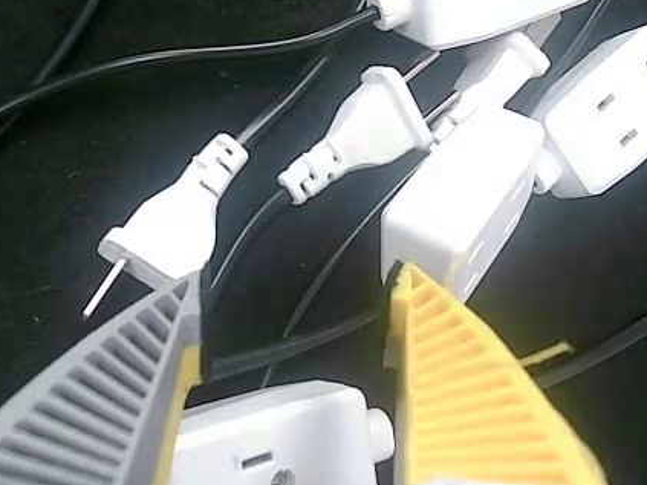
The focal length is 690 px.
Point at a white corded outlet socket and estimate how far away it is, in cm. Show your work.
Pixel: (629, 94)
Endpoints: (568, 74), (642, 162)
Size in pixels = sqrt((642 - 568)^2 + (162 - 74)^2) = 115 px
True size: about 3.1 cm
Depth = focal length * true size / size in pixels = 690 * 3.1 / 115 = 18.6 cm
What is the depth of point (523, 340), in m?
0.195
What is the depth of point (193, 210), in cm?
15.6
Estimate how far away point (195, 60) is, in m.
0.167
